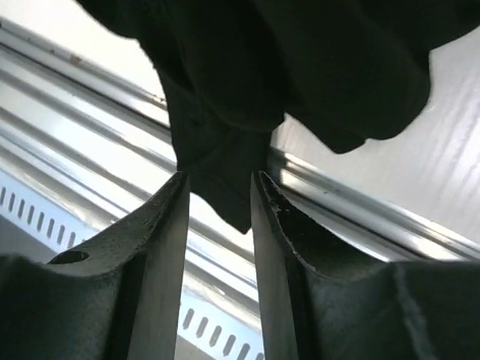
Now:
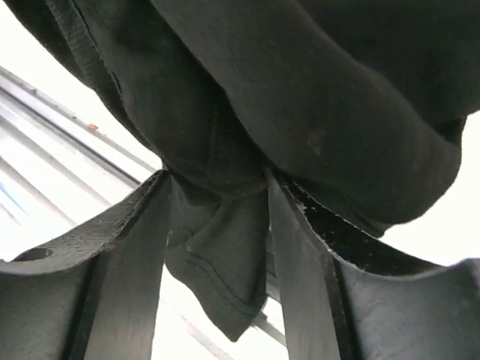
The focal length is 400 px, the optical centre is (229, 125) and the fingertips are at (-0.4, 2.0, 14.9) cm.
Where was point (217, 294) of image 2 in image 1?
[228, 199]
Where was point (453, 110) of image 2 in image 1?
[432, 42]
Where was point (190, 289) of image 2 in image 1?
[203, 198]
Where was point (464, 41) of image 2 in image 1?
out of view
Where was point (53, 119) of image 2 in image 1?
[29, 53]
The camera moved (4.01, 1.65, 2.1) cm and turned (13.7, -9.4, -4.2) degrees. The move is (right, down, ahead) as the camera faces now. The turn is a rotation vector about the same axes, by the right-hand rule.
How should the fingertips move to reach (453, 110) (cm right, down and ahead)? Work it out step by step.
Same point in image 1: (432, 42)
Lens distortion: small
Without the rotation = (432, 42) rotated by (-13.7, 9.4, 4.2) degrees = (521, 154)
Disparity in x = 521 − 453 = 68 px
Pixels from centre = 521 − 229 = 292 px
Depth = (focal length × move right − pixels from centre × move ahead) ÷ disparity = (400 × 4.01 − 292 × 2.1) ÷ 68 = (1604 − 613.2) ÷ 68 = 990.8 ÷ 68 = 14.6 cm
Right of the camera = (x − centre x) × depth ÷ focal length = (453 − 229) × 14.6 ÷ 400 = 8.2 cm
Down from the camera = (y − centre y) × depth ÷ focal length = (110 − 125) × 14.6 ÷ 400 = -0.5 cm
Offset = (right, down, depth) − fingertips = (8.2, -0.5, 14.6) − (-0.4, 2.0, 14.9) = (8.6, -2.5, -0.3) cm
Between the fingers? no
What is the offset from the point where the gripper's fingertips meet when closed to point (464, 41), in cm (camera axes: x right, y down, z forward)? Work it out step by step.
Same point in image 1: out of view, so can't triangulate
Depth by eye ≈ 13.5 cm
Right of the camera = (x − centre x) × depth ÷ focal length = (464 − 229) × 13.5 ÷ 400 = 7.9 cm
Down from the camera = (y − centre y) × depth ÷ focal length = (41 − 125) × 13.5 ÷ 400 = -2.8 cm
Offset = (right, down, depth) − fingertips = (7.9, -2.8, 13.5) − (-0.4, 2.0, 14.9) = (8.3, -4.8, -1.4) cm
Between the fingers? no
